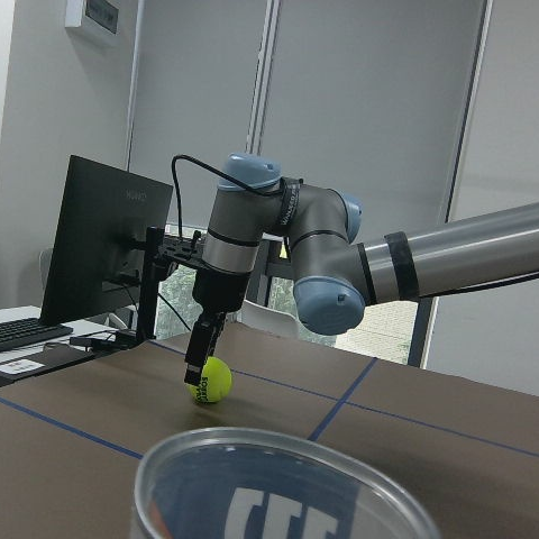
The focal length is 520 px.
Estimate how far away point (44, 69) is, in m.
2.27
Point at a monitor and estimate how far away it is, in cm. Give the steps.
Pixel: (111, 204)
Endpoints: (94, 315), (121, 170)
Size in pixels = sqrt((121 - 94)^2 + (315 - 170)^2) = 147 px
Real size: about 31.2 cm
Distance = focal length * real size / size in pixels = 520 * 31.2 / 147 = 110.4 cm
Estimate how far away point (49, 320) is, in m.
0.96
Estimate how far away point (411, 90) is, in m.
2.31
